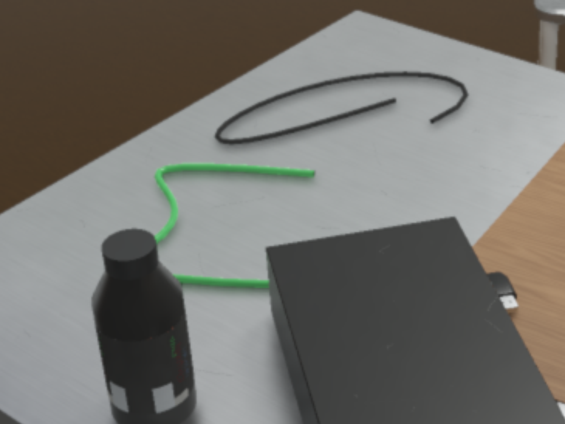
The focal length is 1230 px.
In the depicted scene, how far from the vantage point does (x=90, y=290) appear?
84.0cm

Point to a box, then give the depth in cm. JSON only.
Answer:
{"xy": [421, 389], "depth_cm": 65.8}

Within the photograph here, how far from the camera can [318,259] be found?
76.0cm

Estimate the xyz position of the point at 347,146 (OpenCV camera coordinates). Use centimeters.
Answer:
(5.2, -5.2, 97.3)

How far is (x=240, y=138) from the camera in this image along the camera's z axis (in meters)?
0.985

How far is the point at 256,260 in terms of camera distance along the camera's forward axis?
2.805 feet

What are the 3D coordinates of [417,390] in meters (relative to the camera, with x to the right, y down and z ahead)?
(0.072, 0.095, 0.657)

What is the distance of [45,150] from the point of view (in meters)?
2.814

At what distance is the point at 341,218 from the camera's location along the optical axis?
0.890m

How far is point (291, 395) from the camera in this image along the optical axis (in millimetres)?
741

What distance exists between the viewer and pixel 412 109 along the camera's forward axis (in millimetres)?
1015

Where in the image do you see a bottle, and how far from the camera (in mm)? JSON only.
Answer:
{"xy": [143, 336], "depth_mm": 683}
